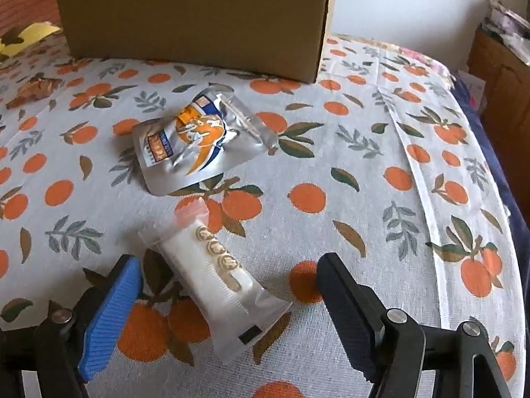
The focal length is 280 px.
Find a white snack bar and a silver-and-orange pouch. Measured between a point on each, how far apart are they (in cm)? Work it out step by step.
White snack bar: at (222, 286), depth ≈ 10.2 cm
Silver-and-orange pouch: at (197, 141), depth ≈ 16.4 cm
Offset across the image ≈ 6.6 cm
Depth offset = 16.4 − 10.2 = 6.2 cm
Straight-line distance = √(offset across the image² + depth offset²) = √(6.6² + 6.2²) = 9.1 cm
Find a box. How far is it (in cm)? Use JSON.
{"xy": [194, 14], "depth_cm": 21.9}
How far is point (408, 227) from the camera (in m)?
0.133
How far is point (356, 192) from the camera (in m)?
0.151
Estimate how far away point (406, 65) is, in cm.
29.0
